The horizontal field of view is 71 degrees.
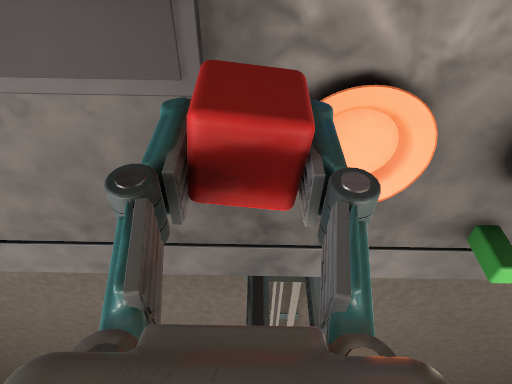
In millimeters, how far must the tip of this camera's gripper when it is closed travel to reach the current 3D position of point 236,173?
25

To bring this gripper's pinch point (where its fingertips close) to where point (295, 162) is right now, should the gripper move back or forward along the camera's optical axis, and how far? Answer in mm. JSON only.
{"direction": "back", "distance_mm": 25}

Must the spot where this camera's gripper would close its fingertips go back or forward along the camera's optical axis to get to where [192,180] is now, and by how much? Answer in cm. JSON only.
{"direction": "back", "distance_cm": 1.9}

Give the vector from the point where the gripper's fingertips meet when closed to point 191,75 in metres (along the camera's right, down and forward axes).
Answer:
(-0.044, -0.070, 0.130)

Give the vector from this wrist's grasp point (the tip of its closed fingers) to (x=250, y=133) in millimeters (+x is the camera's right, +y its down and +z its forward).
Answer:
(2, 0, -32)

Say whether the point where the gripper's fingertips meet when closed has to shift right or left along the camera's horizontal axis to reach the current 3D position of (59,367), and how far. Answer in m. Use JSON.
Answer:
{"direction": "left", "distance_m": 0.026}

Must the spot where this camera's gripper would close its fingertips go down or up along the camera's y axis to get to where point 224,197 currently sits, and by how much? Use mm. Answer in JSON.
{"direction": "down", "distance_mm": 19}

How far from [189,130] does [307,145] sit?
0.115 feet

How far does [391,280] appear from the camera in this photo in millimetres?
1993

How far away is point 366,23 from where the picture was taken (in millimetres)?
253

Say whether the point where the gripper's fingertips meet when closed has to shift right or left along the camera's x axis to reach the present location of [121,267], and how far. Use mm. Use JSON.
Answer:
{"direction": "left", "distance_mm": 27}

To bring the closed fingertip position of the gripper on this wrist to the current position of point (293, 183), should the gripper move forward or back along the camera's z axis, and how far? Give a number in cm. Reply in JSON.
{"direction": "back", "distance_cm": 1.9}

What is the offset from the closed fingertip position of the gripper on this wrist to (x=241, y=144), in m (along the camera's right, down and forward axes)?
(-0.001, 0.003, -0.030)

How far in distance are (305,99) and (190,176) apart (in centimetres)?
4.4

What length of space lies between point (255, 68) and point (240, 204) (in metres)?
0.05

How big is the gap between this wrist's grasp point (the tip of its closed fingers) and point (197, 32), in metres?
0.15

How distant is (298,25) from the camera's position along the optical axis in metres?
0.26

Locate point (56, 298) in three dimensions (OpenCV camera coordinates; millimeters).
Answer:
(-1207, 644, 2163)

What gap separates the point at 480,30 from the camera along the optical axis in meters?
0.26

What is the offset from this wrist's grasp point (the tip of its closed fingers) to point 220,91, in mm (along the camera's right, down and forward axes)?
(-7, -13, -27)
